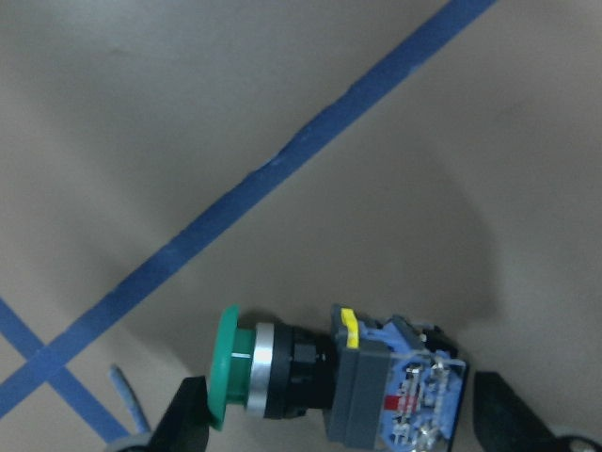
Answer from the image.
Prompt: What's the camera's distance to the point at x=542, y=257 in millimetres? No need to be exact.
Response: 155 mm.

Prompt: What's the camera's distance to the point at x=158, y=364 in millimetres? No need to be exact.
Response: 162 mm.

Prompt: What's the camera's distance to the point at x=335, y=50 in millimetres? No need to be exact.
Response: 145 mm.

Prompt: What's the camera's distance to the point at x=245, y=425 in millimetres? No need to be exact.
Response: 165 mm.

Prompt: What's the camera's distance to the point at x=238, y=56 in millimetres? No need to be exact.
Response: 146 mm.

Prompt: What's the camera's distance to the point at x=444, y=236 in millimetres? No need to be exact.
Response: 154 mm.

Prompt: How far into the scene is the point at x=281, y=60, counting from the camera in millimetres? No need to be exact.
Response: 146 mm.

